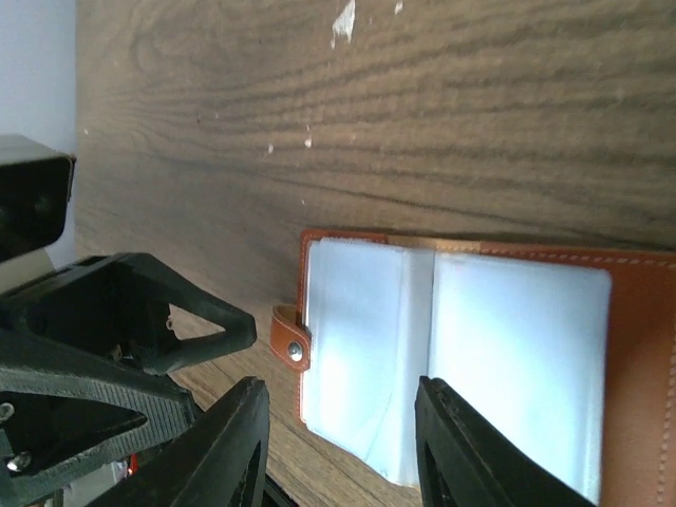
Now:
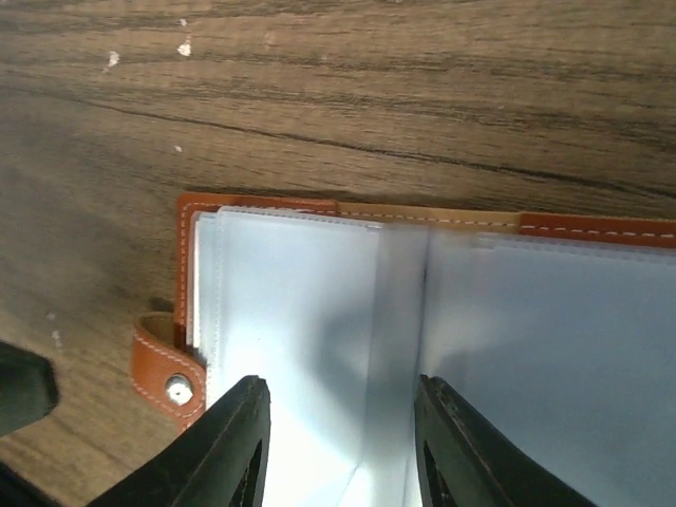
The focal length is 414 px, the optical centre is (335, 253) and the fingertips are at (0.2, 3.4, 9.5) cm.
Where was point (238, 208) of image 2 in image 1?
[332, 238]
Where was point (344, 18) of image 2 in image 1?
[392, 125]
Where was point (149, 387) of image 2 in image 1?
[279, 348]
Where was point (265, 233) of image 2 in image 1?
[345, 256]
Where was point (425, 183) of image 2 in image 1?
[435, 223]
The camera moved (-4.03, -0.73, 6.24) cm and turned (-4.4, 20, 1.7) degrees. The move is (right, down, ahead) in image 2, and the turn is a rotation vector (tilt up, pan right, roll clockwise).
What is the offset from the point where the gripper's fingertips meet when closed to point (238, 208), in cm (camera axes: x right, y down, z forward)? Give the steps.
Match in image 1: (332, 238)
Lens distortion: small
Corrected for the turn = (332, 238) rotated by (4.4, -20, -1.7) degrees = (179, 206)
Disparity in x = 179 − 238 = -59 px
Pixels from centre = 179 − 335 = -156 px
Depth = (focal length × move right − pixels from centre × move ahead) ÷ disparity = (414 × (-4.03) − (-156) × 6.24) ÷ (-59) = (-1668.42 − (-973.44)) ÷ (-59) = -694.98 ÷ (-59) = 11.8 cm
Right of the camera = (x − centre x) × depth ÷ focal length = (238 − 335) × 11.8 ÷ 414 = -2.8 cm
Down from the camera = (y − centre y) × depth ÷ focal length = (208 − 253) × 11.8 ÷ 414 = -1.3 cm
Offset = (right, down, depth) − fingertips = (-2.8, -1.3, 11.8) − (0.2, 3.4, 9.5) = (-3.0, -4.7, 2.3) cm
Between the fingers? no
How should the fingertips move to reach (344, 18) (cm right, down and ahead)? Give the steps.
Match in image 1: (392, 125)
Lens distortion: small
Corrected for the turn = (392, 125) rotated by (4.4, -20, -1.7) degrees = (241, 87)
Disparity in x = 241 − 344 = -103 px
Pixels from centre = 241 − 335 = -94 px
Depth = (focal length × move right − pixels from centre × move ahead) ÷ disparity = (414 × (-4.03) − (-94) × 6.24) ÷ (-103) = (-1668.42 − (-586.56)) ÷ (-103) = -1081.86 ÷ (-103) = 10.5 cm
Right of the camera = (x − centre x) × depth ÷ focal length = (344 − 335) × 10.5 ÷ 414 = 0.2 cm
Down from the camera = (y − centre y) × depth ÷ focal length = (18 − 253) × 10.5 ÷ 414 = -6.0 cm
Offset = (right, down, depth) − fingertips = (0.2, -6.0, 10.5) − (0.2, 3.4, 9.5) = (0.0, -9.4, 1.0) cm
Between the fingers? no
